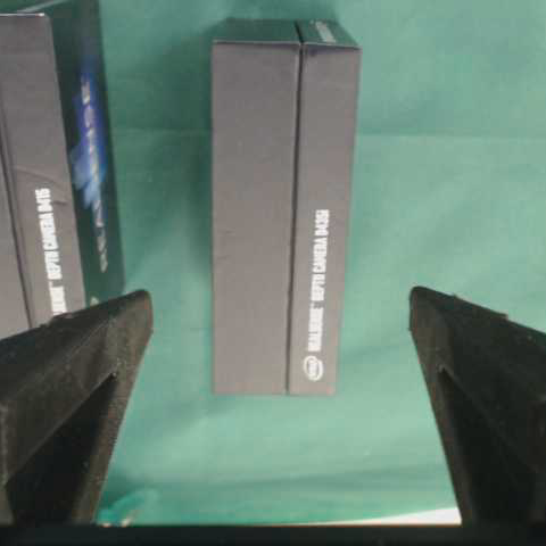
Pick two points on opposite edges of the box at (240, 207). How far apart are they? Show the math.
Real size ≈ 3.0 cm
Edges: (212, 207), (292, 207)
Size in pixels = 292 - 212 = 80 px
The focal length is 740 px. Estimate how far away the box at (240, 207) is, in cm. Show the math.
Distance from the camera = focal length · real size / size in pixels = 740 · 3.0 / 80 = 27.8 cm
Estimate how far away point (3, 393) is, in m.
0.090
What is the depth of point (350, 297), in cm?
39.5
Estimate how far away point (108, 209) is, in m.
0.345
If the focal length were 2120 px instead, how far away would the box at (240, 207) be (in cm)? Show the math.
Distance from the camera = focal length · real size / size in pixels = 2120 · 3.0 / 80 = 79.5 cm
